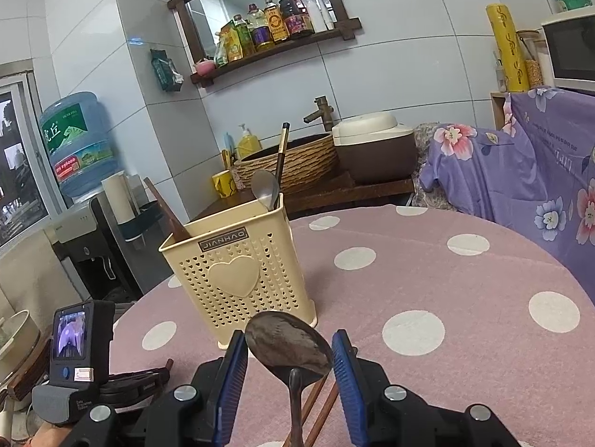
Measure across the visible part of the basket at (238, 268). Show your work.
Physical size ~ 13.3 cm
Edge pixels: (185, 291), (297, 259)
Apparent size = sqrt((297 - 185)**2 + (291 - 259)**2) = 116 px
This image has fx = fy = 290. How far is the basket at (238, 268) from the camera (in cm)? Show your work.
Distance = focal length * physical size / apparent size = 290 * 13.3 / 116 = 33.2 cm
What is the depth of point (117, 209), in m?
0.848
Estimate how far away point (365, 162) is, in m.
0.740
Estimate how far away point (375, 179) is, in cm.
77.1
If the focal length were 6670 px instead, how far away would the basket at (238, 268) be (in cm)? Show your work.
Distance = focal length * physical size / apparent size = 6670 * 13.3 / 116 = 764.8 cm
